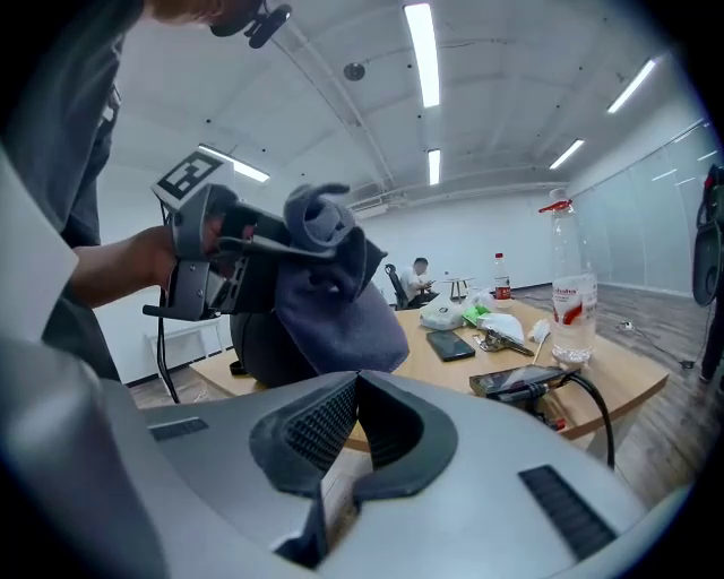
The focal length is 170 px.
The camera depth at the spot at [480, 147] is 2.86 m.
The camera depth at the cloth near [330, 283] is 0.16 m.
The camera depth at the spot at [326, 131] is 2.27 m.
The camera depth at the spot at [466, 219] is 3.86 m.
The camera depth at the spot at [327, 264] is 0.15 m.
The camera depth at the spot at [224, 227] is 0.12 m.
The camera is separated from the spot at [438, 190] by 3.88 m.
